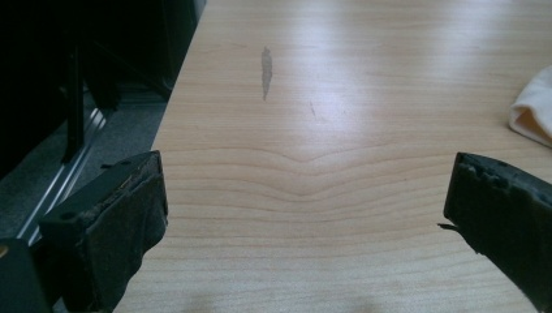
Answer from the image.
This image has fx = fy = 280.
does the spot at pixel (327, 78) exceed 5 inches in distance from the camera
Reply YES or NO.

YES

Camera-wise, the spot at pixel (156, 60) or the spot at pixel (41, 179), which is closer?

I'd say the spot at pixel (41, 179).

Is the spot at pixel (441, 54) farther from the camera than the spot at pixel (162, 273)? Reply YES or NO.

YES

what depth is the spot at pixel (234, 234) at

I'd estimate 5.3 inches.

